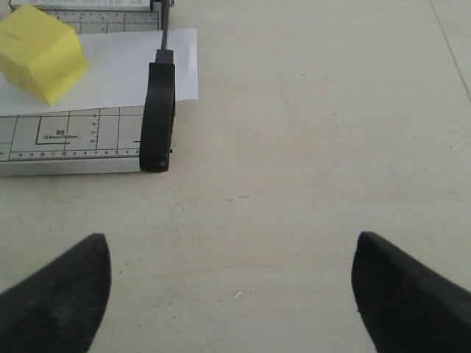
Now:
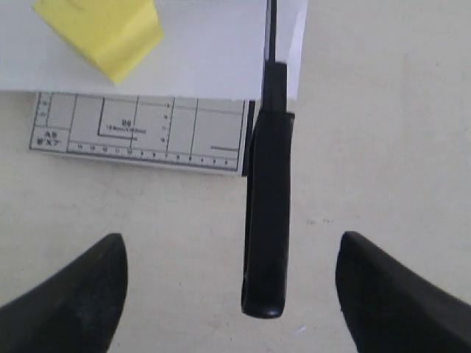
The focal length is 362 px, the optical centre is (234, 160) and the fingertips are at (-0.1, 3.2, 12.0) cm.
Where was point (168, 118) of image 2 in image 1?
[95, 124]
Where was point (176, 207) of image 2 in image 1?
[110, 204]
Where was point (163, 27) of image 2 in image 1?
[88, 60]
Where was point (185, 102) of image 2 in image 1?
[109, 111]
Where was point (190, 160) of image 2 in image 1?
[117, 153]
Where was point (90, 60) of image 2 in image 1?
[27, 82]
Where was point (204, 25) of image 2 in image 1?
[120, 58]
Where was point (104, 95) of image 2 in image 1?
[41, 113]
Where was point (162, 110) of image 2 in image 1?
[90, 119]
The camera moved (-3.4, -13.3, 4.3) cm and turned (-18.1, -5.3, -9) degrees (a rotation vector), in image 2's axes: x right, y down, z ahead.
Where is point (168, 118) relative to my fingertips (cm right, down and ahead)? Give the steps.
In image 1: (95, 124)
Lens distortion: small
Without the rotation = (95, 124) rotated by (18.1, 5.3, 9) degrees = (138, -17)
Parallax in y = -17 - 118 = -135 px
Pixels from centre = -17 - 160 = -177 px
Depth = (focal length · move down - pixels from centre · move ahead) / parallax = (362 · (-13.3) - (-177) · 4.3) / (-135) = (-4814.6 - (-761.1)) / (-135) = -4053.5 / (-135) = 30.0 cm
Right of the camera = (x - centre x) · depth / focal length = (168 - 234) · 30.0 / 362 = -5.5 cm
Down from the camera = (y - centre y) · depth / focal length = (118 - 160) · 30.0 / 362 = -3.5 cm
From the fingertips = (right, down, depth) - fingertips = (-5.5, -3.5, 30.0) - (-0.1, 3.2, 12.0) = (-5.4, -6.7, 18.0) cm
If I closed now, would that point be between the fingertips? no
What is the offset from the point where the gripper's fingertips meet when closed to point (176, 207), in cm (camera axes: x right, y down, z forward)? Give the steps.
In image 1: (110, 204)
Lens distortion: small
Without the rotation = (110, 204) rotated by (18.1, 5.3, 9) degrees = (148, 72)
Parallax in y = 72 - 207 = -135 px
Pixels from centre = 72 - 160 = -88 px
Depth = (focal length · move down - pixels from centre · move ahead) / parallax = (362 · (-13.3) - (-88) · 4.3) / (-135) = (-4814.6 - (-378.4)) / (-135) = -4436.2 / (-135) = 32.9 cm
Right of the camera = (x - centre x) · depth / focal length = (176 - 234) · 32.9 / 362 = -5.3 cm
Down from the camera = (y - centre y) · depth / focal length = (207 - 160) · 32.9 / 362 = 4.3 cm
From the fingertips = (right, down, depth) - fingertips = (-5.3, 4.3, 32.9) - (-0.1, 3.2, 12.0) = (-5.2, 1.1, 20.9) cm
If I closed now, would that point be between the fingertips? no
